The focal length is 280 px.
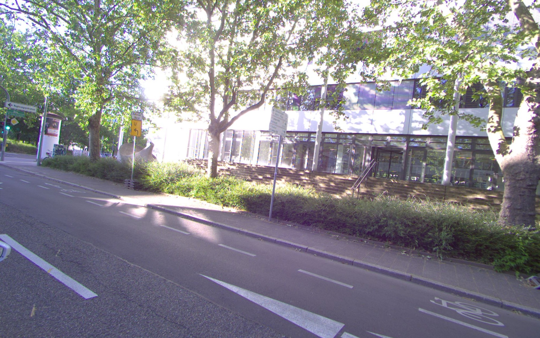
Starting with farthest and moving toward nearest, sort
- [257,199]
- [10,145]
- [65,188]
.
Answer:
[10,145] → [65,188] → [257,199]

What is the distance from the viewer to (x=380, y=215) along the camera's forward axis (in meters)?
7.79

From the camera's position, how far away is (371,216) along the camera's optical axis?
306 inches

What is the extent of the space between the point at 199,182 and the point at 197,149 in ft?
51.3

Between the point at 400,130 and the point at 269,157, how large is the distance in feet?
39.3

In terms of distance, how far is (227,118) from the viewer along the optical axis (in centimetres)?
1189

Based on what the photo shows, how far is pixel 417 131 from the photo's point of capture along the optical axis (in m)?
18.8

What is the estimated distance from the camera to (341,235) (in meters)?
8.13

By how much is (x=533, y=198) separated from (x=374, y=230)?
3.64 m

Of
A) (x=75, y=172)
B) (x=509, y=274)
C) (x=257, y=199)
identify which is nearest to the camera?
(x=509, y=274)

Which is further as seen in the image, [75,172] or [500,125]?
[75,172]

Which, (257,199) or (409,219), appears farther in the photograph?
(257,199)

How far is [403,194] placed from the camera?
46.5 ft

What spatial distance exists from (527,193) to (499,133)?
5.72 feet

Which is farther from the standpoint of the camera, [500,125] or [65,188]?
[65,188]

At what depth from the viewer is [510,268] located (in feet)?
20.1

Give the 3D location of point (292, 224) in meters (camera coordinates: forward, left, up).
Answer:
(8.98, -0.70, -1.47)

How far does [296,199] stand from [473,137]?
14270 millimetres

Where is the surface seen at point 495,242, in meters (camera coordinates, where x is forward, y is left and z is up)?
(6.37, -5.15, -1.44)

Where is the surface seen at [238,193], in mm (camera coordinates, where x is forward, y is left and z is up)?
(10576, 1260, -616)

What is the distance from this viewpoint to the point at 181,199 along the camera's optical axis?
38.1 feet

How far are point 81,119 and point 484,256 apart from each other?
1972 centimetres

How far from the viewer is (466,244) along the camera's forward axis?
6.64 meters
